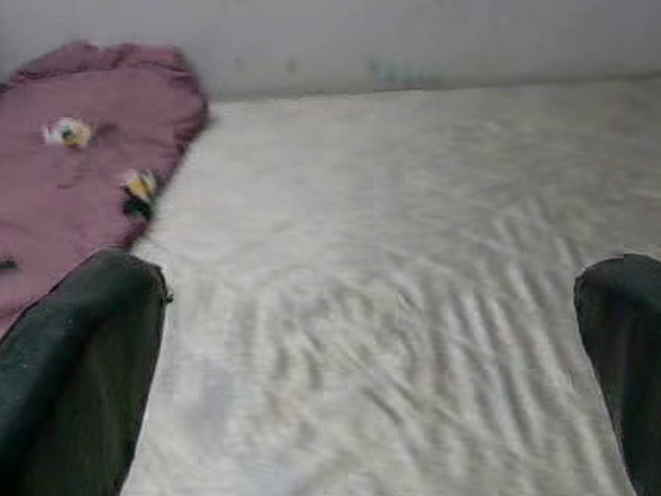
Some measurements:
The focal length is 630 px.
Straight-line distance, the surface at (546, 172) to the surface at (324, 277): 17.7 inches.
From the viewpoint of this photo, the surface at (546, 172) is 40.8 inches away.
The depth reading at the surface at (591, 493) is 20.2 inches.
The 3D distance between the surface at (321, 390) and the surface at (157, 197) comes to 21.2 inches.
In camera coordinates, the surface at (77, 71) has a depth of 54.5 inches.
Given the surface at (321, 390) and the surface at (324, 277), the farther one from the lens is the surface at (324, 277).
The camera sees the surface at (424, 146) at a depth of 46.1 inches.
